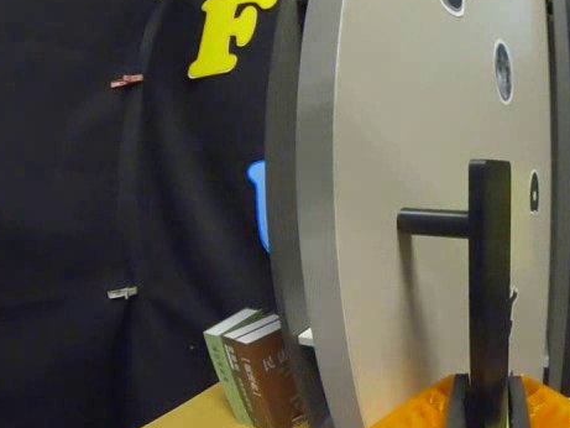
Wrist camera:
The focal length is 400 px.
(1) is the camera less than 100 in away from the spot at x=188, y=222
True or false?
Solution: true
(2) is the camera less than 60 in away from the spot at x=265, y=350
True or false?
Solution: true
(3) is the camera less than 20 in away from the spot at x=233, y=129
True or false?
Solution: false
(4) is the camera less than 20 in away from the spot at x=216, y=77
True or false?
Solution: false
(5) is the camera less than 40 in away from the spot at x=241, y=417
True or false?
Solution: true
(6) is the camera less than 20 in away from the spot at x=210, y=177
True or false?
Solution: false
